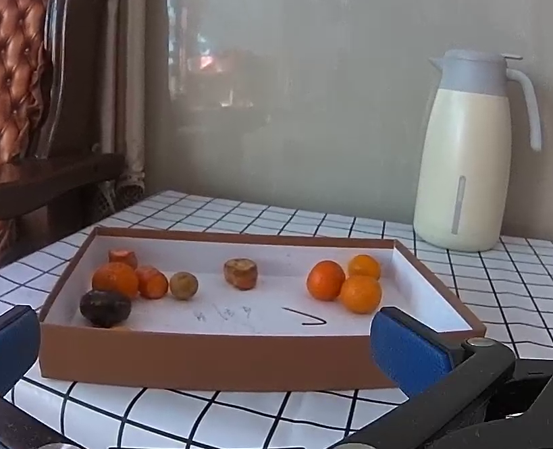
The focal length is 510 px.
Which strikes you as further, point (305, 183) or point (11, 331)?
point (305, 183)

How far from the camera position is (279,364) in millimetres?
347

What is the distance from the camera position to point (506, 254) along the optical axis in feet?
2.249

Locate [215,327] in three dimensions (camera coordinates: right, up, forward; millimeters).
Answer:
(-52, -90, 436)

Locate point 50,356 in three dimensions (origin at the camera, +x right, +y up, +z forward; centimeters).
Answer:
(-15.6, -9.6, 32.3)

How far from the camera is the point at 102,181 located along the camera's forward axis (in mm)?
797

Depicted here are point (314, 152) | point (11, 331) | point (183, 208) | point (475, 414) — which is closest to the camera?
point (475, 414)

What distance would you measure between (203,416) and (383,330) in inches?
8.81

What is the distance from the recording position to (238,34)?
827 millimetres

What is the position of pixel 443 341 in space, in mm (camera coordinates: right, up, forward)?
(39, -27, 112)

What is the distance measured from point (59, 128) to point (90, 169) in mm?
84

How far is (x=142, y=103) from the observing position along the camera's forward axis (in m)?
0.871

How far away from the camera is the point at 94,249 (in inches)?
19.77

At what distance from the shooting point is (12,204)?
0.573 m

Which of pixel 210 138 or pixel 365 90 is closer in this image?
pixel 365 90

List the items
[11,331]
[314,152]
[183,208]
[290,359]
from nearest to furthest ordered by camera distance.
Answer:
1. [11,331]
2. [290,359]
3. [183,208]
4. [314,152]

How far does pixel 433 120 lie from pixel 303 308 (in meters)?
0.361

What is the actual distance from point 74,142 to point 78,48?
159 mm

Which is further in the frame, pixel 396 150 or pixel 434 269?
pixel 396 150

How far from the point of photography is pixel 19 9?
72.0 cm

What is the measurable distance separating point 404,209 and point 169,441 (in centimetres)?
62.5

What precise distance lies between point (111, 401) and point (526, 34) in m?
0.780

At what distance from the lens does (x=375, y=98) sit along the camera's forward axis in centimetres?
80.2
